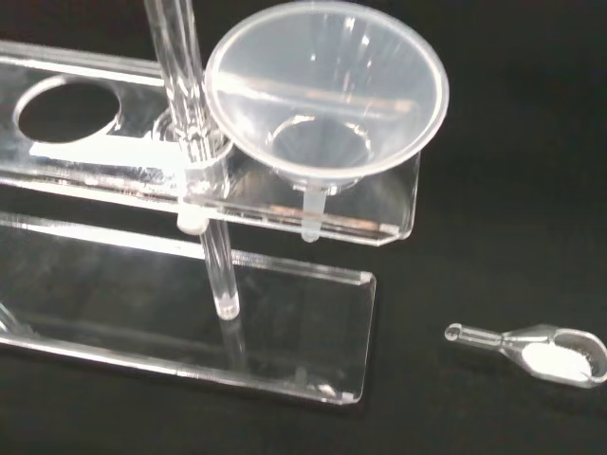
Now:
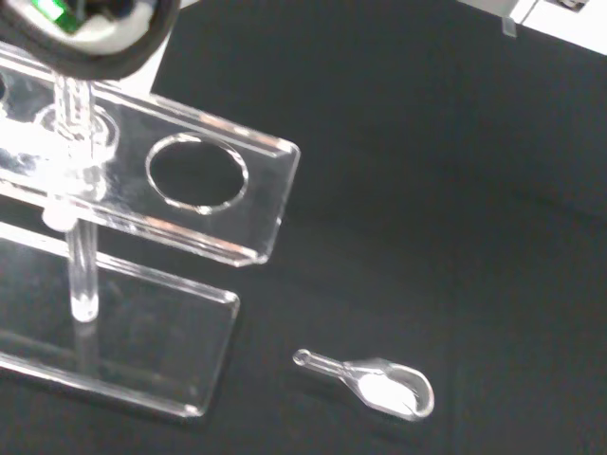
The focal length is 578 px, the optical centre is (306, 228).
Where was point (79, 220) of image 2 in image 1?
[210, 220]
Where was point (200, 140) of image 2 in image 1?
[315, 118]
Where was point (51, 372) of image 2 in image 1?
[206, 371]
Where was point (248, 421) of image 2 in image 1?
[407, 403]
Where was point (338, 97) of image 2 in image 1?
[446, 47]
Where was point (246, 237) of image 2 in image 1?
[384, 213]
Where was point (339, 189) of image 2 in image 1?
[463, 145]
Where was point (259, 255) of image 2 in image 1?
[401, 230]
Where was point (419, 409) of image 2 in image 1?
[596, 374]
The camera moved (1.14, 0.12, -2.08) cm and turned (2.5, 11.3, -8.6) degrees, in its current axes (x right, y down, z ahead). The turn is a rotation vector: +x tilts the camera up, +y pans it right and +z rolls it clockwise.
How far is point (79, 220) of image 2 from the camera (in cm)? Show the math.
Same point in image 1: (210, 220)
Lens distortion: small
Without the rotation = (210, 220) rotated by (-2.5, -11.3, 8.6) degrees = (88, 222)
Parallax in x = 88 - 79 = 9 px, too small to triangulate
Estimated depth ~ 30.7 cm
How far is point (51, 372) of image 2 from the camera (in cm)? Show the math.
Same point in image 1: (206, 371)
Lens distortion: small
Without the rotation = (206, 371) rotated by (-2.5, -11.3, 8.6) degrees = (57, 381)
Parallax in y = 381 - 372 = 9 px, too small to triangulate
Estimated depth ~ 37.7 cm
